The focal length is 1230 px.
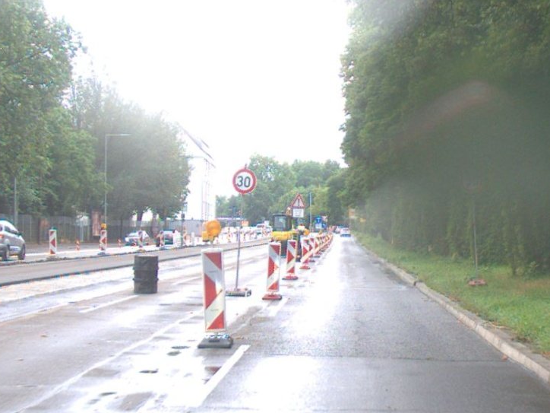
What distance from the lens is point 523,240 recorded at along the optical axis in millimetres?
33453

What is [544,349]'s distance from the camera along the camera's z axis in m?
14.9

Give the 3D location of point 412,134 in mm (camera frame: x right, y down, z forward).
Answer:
(7002, -3514, 62354)

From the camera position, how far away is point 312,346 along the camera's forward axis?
1667cm

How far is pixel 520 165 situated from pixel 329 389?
73.3 feet

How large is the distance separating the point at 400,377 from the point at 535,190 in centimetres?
2097

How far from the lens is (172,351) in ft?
53.7

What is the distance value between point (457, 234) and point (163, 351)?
3696cm

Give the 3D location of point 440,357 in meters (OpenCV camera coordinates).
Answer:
(2.11, 1.84, 15.52)

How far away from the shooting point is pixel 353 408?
1057 cm

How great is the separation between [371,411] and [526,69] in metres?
31.1

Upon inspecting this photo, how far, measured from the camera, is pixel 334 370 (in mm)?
13576

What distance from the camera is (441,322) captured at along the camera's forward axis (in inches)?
850

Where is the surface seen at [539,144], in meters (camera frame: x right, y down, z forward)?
(7.20, -1.60, 32.92)

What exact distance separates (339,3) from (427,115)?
27162 millimetres

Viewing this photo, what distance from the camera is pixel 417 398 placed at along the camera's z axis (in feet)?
36.7

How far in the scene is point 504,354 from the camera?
15757 mm
